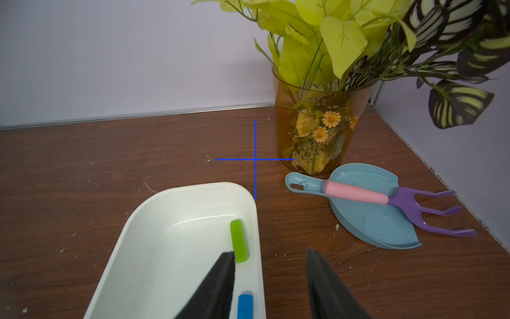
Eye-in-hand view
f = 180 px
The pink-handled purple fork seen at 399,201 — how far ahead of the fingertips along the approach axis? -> ~17.6 centimetres
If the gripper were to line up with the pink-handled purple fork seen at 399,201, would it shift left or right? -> right
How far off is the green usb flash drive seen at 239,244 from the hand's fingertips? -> ~18.2 centimetres
